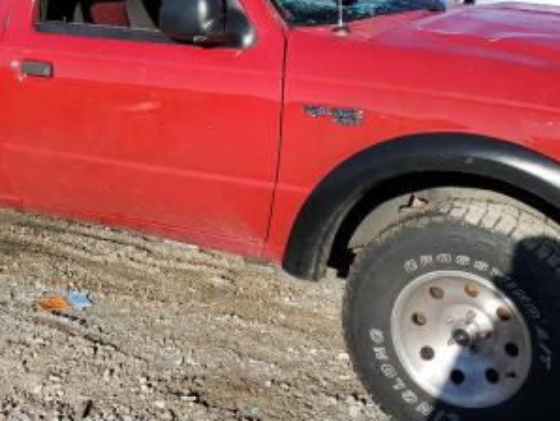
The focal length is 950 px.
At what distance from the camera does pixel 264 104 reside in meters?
3.40

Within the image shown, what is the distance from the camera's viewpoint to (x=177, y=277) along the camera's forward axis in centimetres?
495

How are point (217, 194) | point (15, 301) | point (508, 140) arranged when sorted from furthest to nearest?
point (15, 301)
point (217, 194)
point (508, 140)

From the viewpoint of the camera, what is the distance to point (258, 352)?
4.08m

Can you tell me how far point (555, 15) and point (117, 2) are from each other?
1.93 meters

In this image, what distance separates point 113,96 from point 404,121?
1.21m

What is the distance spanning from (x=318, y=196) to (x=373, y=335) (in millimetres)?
518

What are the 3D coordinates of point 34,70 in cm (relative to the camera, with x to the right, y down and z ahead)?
(-101, -58, 385)

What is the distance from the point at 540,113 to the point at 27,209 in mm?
2338

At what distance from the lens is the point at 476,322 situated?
10.4ft

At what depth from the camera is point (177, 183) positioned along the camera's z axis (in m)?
3.67

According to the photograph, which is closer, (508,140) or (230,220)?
(508,140)

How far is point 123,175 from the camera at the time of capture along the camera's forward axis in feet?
12.4

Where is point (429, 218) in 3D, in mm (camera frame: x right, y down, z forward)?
(494, 27, 3169)

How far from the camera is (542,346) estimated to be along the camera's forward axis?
9.96ft

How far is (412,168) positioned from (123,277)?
7.35 feet

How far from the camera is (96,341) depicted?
4154mm

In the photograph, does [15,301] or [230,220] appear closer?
[230,220]

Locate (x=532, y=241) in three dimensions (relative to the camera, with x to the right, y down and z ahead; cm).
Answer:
(79, 10, 303)

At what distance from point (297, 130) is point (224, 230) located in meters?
0.56

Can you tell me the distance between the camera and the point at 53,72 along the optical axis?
3.82m

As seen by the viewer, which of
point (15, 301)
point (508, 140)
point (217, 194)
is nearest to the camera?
point (508, 140)

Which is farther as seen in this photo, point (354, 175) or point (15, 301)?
point (15, 301)
